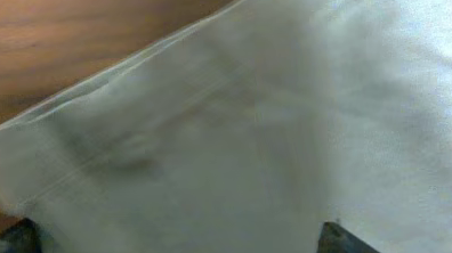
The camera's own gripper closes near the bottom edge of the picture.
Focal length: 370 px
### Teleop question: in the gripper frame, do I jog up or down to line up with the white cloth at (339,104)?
up

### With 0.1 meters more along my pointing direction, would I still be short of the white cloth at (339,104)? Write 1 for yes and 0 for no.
0

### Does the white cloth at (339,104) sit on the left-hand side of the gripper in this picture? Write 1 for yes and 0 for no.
0

